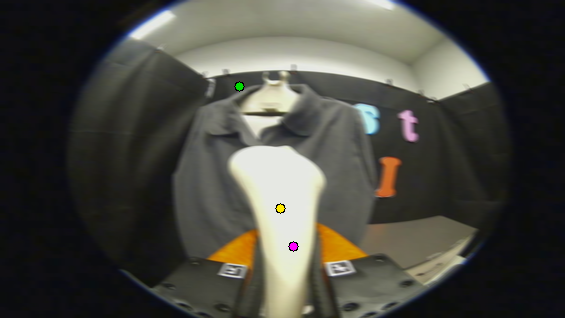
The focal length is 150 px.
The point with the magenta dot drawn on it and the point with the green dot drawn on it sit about 137.4 cm from each other.
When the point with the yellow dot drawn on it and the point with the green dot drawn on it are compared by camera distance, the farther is the point with the green dot drawn on it.
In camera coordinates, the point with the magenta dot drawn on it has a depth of 8.9 cm.
